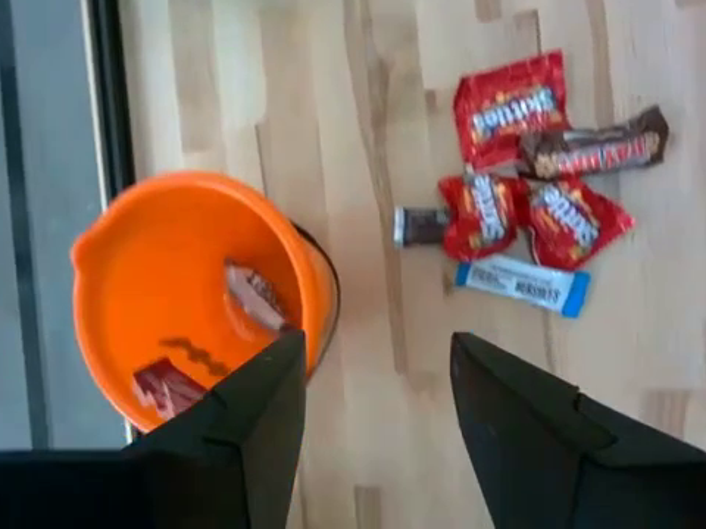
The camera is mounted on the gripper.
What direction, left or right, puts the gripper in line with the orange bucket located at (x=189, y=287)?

left

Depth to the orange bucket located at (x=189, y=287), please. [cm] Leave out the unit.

38.4

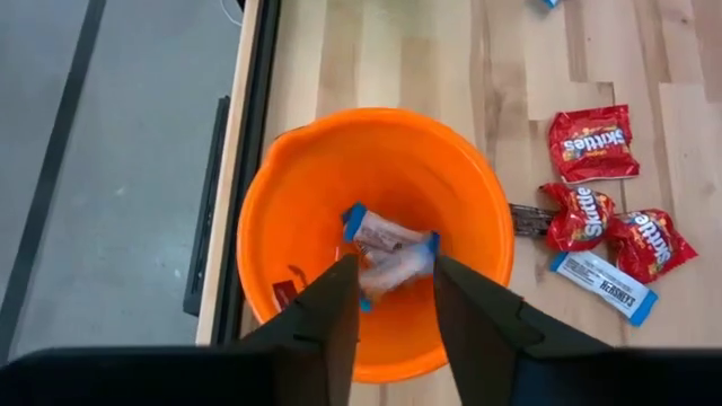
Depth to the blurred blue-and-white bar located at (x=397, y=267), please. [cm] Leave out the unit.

30.0

